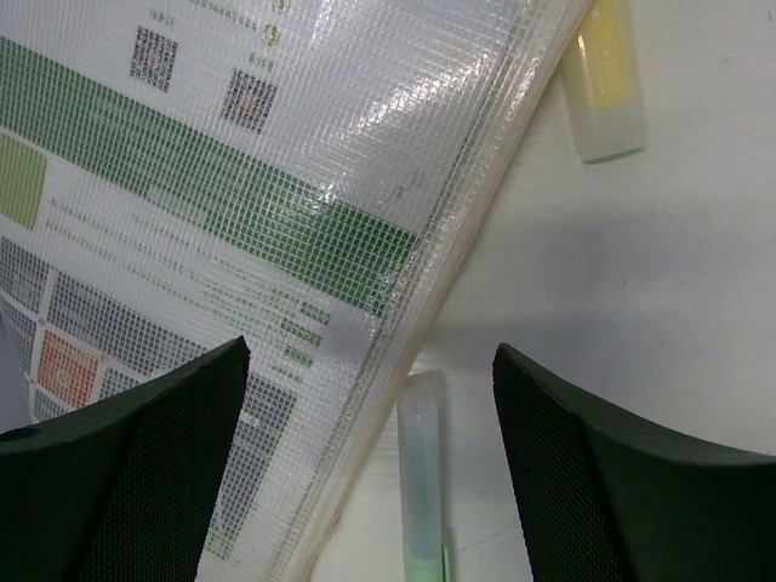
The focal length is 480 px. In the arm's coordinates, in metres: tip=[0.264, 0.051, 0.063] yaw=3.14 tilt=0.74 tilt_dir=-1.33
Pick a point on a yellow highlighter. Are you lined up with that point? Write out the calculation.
Yellow highlighter: at (602, 78)
Going straight down, the gripper lands at: (397, 319)
Offset right in the image ≈ 0.072 m
Offset up in the image ≈ 0.090 m
Image right, in the arm's axes = (cos(yaw), sin(yaw)) = (cos(3.14), sin(3.14)) = (-1.000, 0.002)
Image up, in the arm's axes = (-sin(yaw), cos(yaw)) = (-0.002, -1.000)
Move = offset right × image right + offset up × image up = 0.072 × (-1.000, 0.002) + 0.090 × (-0.002, -1.000) = (-0.072, -0.090) m
Target = tip + move = (0.264, 0.051) + (-0.072, -0.090) = (0.192, -0.039) m
Distance to move = √((-0.072)² + (-0.090)²) = 0.115 m
Lined up (within 0.02 m)? 0.115 ≥ 0.02, so no
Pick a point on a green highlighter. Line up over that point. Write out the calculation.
Green highlighter: at (427, 563)
Going straight down, the gripper lands at: (397, 319)
Offset right in the image ≈ 0.015 m
Offset up in the image ≈ -0.108 m
Image right, in the arm's axes = (cos(yaw), sin(yaw)) = (cos(3.14), sin(3.14)) = (-1.000, 0.002)
Image up, in the arm's axes = (-sin(yaw), cos(yaw)) = (-0.002, -1.000)
Move = offset right × image right + offset up × image up = 0.015 × (-1.000, 0.002) + (-0.108) × (-0.002, -1.000) = (-0.015, 0.108) m
Target = tip + move = (0.264, 0.051) + (-0.015, 0.108) = (0.249, 0.159) m
Distance to move = √((-0.015)² + 0.108²) = 0.109 m
Lined up before moving (within 0.02 m)? 0.109 ≥ 0.02, so no
